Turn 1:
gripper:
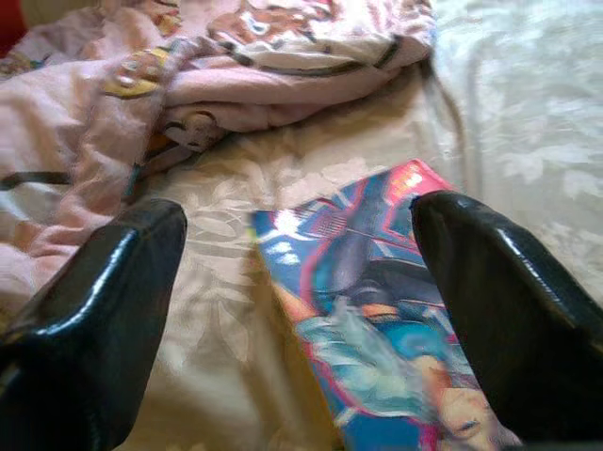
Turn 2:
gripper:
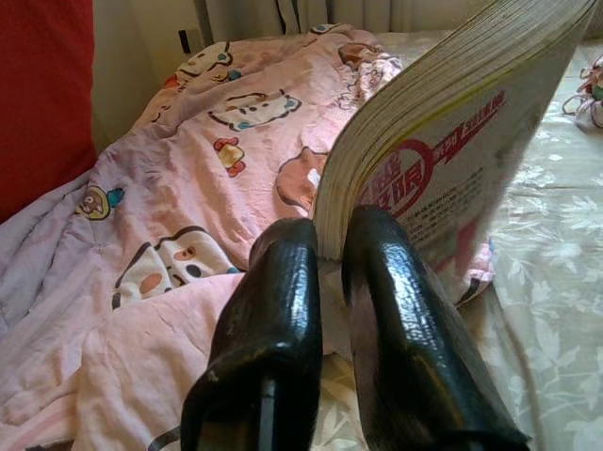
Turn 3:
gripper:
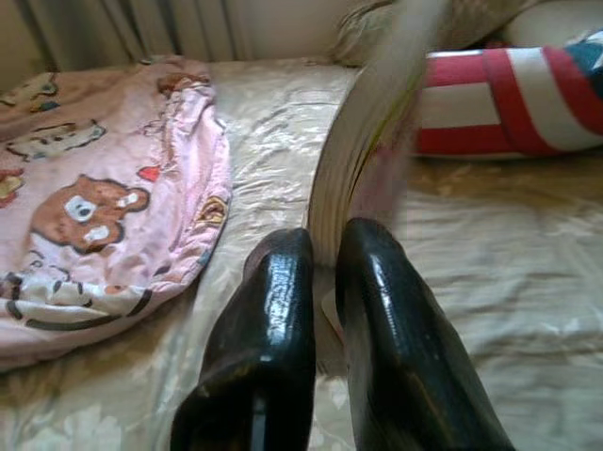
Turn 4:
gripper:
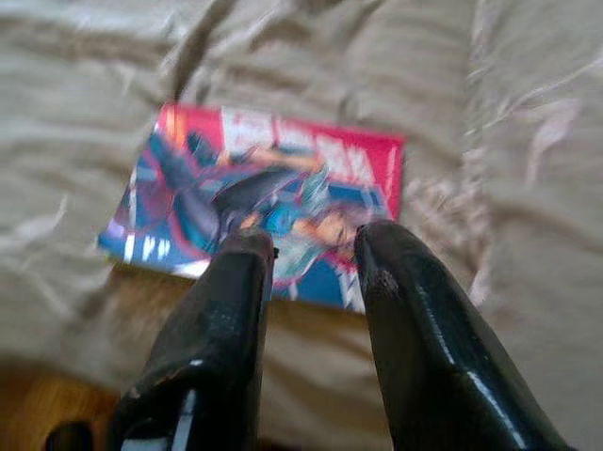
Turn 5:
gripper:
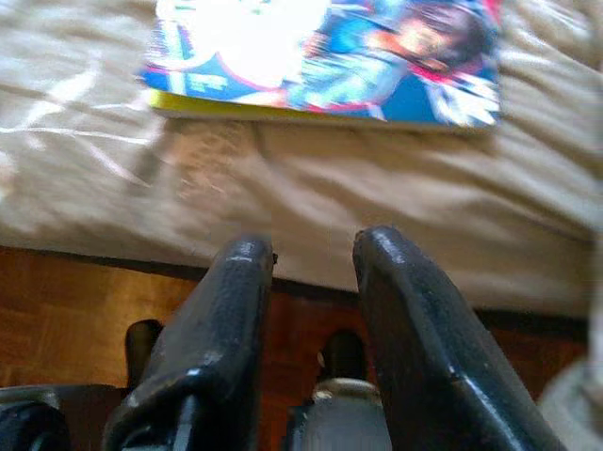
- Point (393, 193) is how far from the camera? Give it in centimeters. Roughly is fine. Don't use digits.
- twenty-three centimetres
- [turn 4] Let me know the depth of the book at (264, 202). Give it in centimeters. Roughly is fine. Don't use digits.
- twenty-nine centimetres
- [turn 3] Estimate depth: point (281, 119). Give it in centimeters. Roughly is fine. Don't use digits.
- ninety-nine centimetres
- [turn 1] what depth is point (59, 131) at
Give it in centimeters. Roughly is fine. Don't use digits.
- thirty-one centimetres
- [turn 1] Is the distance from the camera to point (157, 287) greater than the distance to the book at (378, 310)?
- no
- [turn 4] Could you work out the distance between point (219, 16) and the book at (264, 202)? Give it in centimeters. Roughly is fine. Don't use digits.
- twenty-one centimetres
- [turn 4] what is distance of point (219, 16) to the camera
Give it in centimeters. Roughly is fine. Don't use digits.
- thirty-seven centimetres
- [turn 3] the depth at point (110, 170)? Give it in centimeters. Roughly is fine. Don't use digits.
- seventy-eight centimetres
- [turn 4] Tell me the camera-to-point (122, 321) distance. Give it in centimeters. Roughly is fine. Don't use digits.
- twenty-eight centimetres
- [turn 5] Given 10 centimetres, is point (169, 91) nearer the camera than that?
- no
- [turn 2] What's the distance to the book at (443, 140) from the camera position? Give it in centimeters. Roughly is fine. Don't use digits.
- eleven centimetres
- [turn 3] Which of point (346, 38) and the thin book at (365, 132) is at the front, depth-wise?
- the thin book at (365, 132)
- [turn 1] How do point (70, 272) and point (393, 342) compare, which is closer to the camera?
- point (70, 272)
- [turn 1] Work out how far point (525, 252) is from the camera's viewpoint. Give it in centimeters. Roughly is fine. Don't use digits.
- six centimetres
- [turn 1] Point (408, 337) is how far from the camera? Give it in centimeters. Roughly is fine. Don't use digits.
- twenty centimetres
